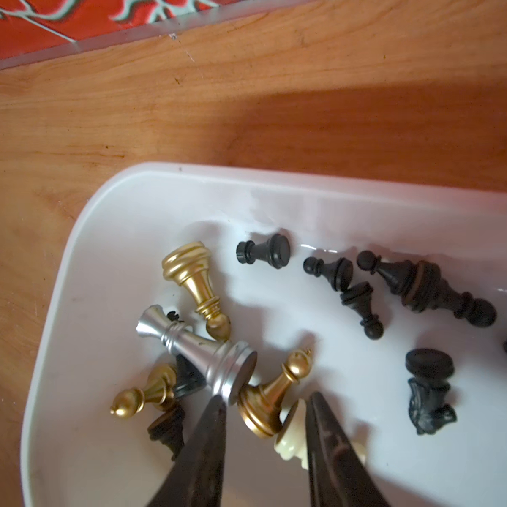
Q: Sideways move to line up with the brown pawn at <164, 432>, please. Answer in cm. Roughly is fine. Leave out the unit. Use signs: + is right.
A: -6
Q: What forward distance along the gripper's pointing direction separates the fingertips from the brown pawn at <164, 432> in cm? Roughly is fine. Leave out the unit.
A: 4
